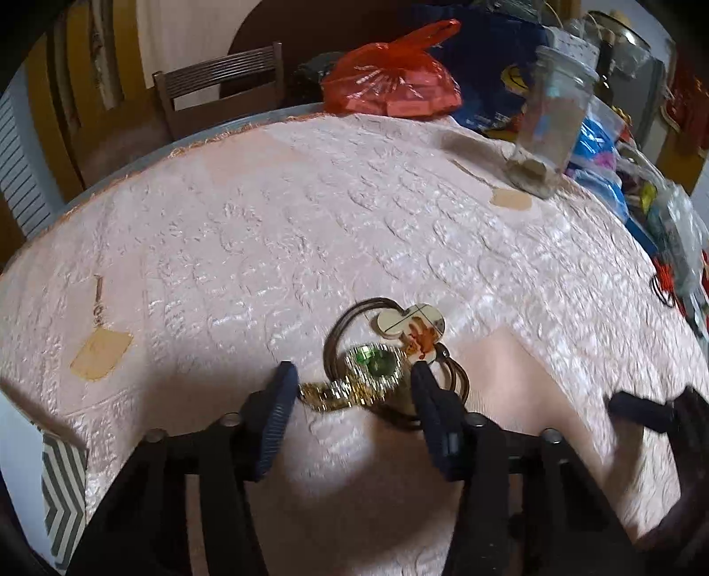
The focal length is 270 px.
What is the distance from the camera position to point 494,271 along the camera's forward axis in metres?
0.172

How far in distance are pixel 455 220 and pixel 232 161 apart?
0.252 meters

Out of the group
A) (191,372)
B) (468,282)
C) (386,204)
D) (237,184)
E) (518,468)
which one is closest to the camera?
(518,468)

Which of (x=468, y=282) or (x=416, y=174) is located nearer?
(x=468, y=282)

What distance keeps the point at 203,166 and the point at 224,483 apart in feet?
1.101

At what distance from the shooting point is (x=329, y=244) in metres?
0.182

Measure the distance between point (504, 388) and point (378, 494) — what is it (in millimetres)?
82

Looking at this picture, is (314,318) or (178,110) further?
(178,110)

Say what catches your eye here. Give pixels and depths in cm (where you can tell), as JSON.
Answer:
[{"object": "tabletop", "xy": [266, 231], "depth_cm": 19.0}, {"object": "flower-shaped pendant", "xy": [411, 326], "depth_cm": 13.9}, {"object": "green stone", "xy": [381, 363], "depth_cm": 12.5}, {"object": "glass jar", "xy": [553, 120]}, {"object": "red plastic bag", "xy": [394, 78], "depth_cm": 31.8}]

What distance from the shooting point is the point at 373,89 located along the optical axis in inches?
13.08

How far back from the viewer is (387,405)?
118 mm

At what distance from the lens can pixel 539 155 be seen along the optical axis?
0.733ft

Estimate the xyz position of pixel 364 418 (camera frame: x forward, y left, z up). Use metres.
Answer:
(0.115, -0.004, -0.055)

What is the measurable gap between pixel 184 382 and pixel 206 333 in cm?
3.1

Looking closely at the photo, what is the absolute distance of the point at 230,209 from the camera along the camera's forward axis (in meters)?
0.208

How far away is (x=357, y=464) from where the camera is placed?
102mm

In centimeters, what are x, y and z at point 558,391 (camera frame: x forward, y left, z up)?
(11.8, -11.7, -5.4)

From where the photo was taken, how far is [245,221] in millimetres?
198
